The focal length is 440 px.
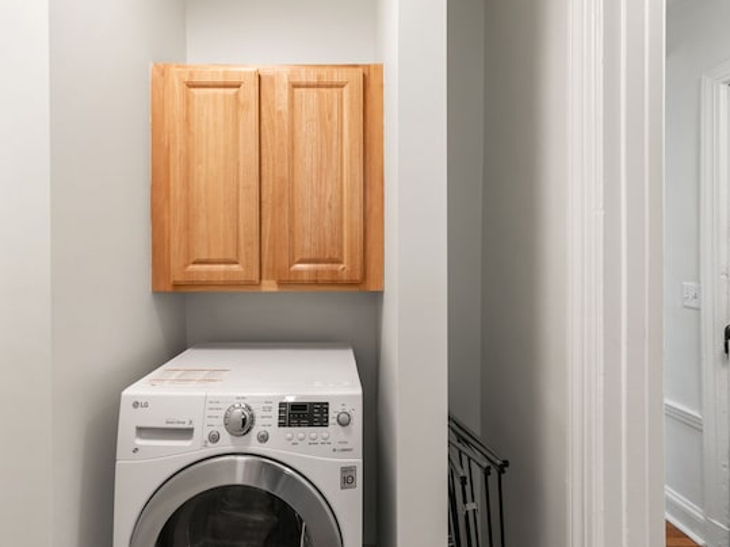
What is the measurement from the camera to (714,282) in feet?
7.04

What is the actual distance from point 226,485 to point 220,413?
7.0 inches

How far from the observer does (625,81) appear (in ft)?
3.22

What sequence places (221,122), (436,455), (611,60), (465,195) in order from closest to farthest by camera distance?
(611,60) → (436,455) → (221,122) → (465,195)

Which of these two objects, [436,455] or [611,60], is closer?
[611,60]

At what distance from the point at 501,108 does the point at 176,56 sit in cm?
126

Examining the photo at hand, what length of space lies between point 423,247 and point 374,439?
3.36 ft

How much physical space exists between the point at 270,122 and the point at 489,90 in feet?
2.97

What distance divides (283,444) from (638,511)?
2.67ft

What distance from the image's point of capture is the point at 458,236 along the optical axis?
1.87m

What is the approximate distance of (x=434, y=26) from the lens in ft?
3.77

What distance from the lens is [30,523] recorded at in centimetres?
100

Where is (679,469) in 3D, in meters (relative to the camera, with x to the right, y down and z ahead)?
(1.66, 1.04, 2.43)

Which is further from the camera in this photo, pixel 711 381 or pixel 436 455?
pixel 711 381

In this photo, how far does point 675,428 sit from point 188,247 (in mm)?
2630

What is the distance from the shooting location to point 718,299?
2122 mm

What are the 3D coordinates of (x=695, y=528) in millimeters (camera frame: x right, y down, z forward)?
(1645, 1273, 2290)

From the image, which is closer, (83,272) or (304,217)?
(83,272)

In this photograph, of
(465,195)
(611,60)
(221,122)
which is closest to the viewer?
(611,60)

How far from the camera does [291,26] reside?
1.79m

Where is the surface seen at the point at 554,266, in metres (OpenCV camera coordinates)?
(0.51, -0.02, 1.23)

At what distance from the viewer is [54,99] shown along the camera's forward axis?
1010 mm

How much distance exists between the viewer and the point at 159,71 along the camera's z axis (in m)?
1.48
